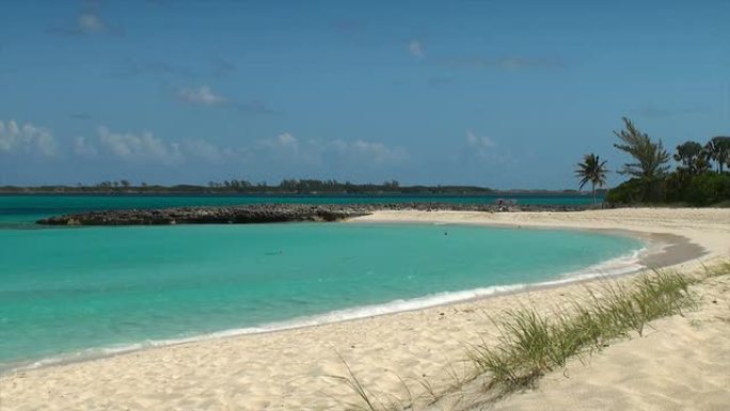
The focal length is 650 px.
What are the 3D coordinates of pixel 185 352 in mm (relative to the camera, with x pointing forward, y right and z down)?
(9164, -2537, 2078)

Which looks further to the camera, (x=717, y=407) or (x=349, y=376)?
(x=349, y=376)

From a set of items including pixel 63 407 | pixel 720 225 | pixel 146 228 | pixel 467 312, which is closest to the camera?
pixel 63 407

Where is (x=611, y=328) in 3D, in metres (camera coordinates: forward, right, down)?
(6.03, 2.28, 1.14)

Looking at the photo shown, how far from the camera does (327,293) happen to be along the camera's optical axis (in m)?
15.3

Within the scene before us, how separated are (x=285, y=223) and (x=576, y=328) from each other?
159ft

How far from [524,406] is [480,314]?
21.7 feet

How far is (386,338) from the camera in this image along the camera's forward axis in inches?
362

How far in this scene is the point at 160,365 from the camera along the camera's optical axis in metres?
8.39

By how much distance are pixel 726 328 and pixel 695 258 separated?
48.7 feet

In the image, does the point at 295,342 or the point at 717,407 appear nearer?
the point at 717,407

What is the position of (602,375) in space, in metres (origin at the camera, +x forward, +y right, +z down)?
(4.68, 1.71, 1.22)

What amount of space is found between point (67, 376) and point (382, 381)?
4.10 m

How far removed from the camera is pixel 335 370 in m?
7.59

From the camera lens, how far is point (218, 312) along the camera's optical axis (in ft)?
42.9

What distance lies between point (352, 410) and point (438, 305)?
745cm

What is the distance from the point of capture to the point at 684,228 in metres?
35.0

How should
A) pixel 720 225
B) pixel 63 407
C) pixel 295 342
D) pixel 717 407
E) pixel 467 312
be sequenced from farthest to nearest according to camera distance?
pixel 720 225 > pixel 467 312 > pixel 295 342 > pixel 63 407 > pixel 717 407

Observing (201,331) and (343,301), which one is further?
(343,301)

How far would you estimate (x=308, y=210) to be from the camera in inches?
2307

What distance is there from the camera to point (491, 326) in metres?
9.72

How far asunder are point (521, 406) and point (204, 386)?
4141 millimetres

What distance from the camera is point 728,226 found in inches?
1353
